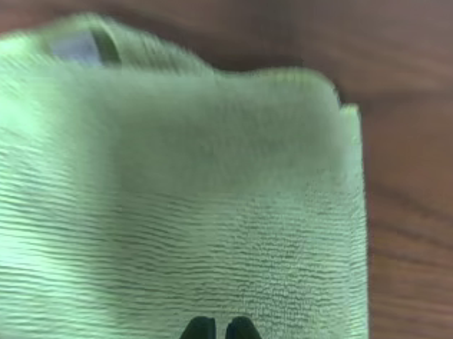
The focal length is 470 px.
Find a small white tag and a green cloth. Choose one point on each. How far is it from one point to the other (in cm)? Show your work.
Small white tag: pixel (75, 47), depth: about 20.4 cm
Green cloth: pixel (138, 202), depth: about 18.3 cm
Offset across the image: about 7.4 cm
Depth offset = 20.4 - 18.3 = 2.1 cm
Total distance = sqrt(offset across the image^2 + depth offset^2) = sqrt(7.4^2 + 2.1^2) = 7.7 cm
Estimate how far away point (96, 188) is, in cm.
18.0
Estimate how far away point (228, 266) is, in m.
0.18
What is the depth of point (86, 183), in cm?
17.9
